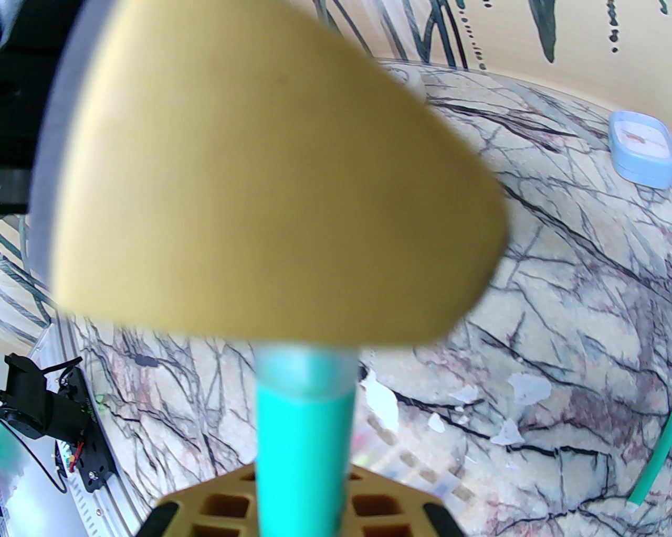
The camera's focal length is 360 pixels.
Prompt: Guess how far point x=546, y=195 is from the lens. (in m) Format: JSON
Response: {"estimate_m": 0.268}

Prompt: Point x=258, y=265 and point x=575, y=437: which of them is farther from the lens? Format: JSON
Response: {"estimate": "point x=575, y=437"}

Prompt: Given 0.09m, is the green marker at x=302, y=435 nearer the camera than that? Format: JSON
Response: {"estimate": true}

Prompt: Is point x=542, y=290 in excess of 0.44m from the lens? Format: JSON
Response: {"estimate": false}

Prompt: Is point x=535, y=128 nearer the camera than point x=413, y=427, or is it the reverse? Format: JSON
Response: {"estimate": "point x=413, y=427"}

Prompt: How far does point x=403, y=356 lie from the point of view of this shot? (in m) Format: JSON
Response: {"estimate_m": 0.260}

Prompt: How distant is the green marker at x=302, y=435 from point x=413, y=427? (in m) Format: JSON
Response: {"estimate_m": 0.212}

